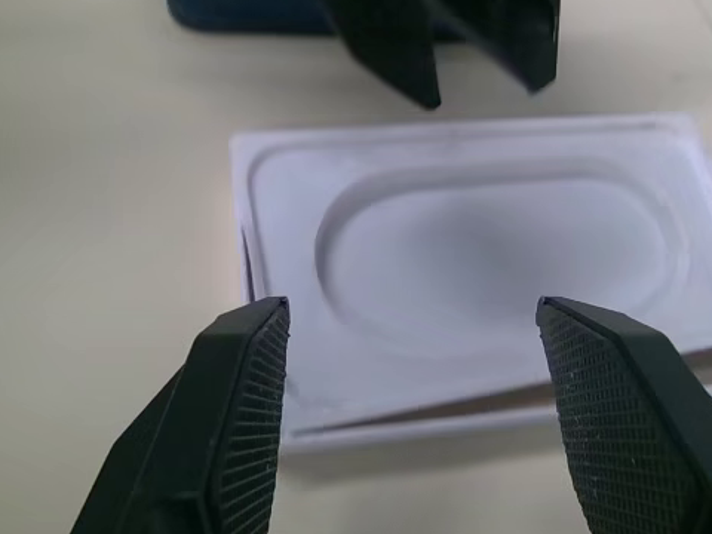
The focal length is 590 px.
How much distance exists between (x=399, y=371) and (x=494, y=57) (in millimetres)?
87

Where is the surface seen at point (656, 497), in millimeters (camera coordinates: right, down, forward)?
(33, 25, 63)

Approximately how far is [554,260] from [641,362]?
136mm

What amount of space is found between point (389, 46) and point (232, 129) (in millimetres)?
76

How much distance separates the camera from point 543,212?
21.0cm

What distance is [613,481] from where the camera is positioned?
7.2 centimetres

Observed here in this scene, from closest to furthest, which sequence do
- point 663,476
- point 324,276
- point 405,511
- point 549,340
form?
point 663,476
point 549,340
point 405,511
point 324,276

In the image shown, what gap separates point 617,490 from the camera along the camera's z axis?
7.1cm

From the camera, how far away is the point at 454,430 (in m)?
0.153

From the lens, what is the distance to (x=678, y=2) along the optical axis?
0.300 m

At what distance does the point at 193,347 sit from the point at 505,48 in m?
0.084

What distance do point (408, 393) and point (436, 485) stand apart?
26 mm

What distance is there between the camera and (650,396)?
0.065m

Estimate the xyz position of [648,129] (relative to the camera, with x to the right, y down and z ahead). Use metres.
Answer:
(0.123, -0.058, 0.244)

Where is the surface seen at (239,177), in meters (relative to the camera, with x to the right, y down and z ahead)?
(-0.038, -0.029, 0.191)

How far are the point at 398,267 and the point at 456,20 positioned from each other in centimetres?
8.9

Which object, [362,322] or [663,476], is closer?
[663,476]

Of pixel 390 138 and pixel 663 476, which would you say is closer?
pixel 663 476

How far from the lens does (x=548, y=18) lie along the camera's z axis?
11.4cm

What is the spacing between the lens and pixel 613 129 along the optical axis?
238mm

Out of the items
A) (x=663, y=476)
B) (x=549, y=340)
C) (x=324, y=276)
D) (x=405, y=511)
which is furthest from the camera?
(x=324, y=276)

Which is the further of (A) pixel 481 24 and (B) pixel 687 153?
(B) pixel 687 153

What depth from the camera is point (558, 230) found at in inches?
8.18
